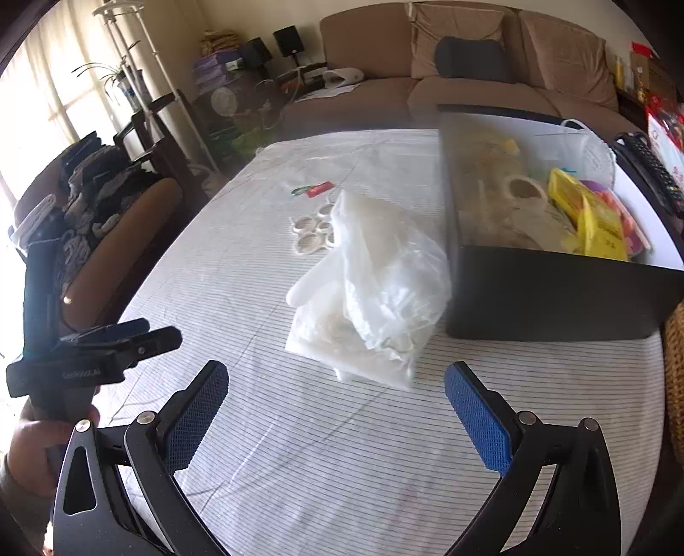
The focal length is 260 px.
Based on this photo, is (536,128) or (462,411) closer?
(462,411)

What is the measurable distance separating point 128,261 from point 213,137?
1200 millimetres

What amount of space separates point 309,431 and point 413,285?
0.154 metres

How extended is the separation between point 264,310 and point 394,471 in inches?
8.92

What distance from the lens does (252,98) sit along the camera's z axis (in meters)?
1.412

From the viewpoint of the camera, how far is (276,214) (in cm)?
43.7

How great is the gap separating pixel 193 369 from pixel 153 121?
46.17 inches

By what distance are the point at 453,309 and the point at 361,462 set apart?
0.144 m

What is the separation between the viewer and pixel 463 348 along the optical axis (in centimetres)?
21.7

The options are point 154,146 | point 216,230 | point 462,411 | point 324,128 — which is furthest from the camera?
point 324,128

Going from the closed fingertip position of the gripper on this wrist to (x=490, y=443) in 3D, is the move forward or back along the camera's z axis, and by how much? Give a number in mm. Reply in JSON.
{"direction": "back", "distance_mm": 66}

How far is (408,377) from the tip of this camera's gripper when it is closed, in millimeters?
100

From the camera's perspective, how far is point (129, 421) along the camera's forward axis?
24.4 centimetres

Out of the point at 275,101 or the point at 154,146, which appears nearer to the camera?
the point at 154,146

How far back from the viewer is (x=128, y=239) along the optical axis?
0.717 m

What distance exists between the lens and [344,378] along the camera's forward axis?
0.758 feet

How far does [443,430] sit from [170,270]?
1.634 ft

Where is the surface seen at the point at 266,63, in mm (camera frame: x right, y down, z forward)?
(-496, -1575, 1347)

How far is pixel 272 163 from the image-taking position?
1.921ft

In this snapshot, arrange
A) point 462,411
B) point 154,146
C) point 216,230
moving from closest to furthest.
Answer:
point 462,411 → point 216,230 → point 154,146

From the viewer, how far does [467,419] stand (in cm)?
8.3

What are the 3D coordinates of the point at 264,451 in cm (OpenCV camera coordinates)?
(-6.6, 15.5, 20.1)

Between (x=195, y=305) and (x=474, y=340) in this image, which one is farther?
(x=195, y=305)

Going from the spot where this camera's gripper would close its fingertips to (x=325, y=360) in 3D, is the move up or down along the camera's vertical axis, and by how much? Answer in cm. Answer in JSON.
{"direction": "down", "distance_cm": 3.3}

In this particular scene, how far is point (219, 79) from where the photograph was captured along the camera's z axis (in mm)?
1284

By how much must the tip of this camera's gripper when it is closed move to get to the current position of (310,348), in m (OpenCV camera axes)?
(-0.025, 0.024, 0.111)

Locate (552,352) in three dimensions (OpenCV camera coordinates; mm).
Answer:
(205, 65, 181)
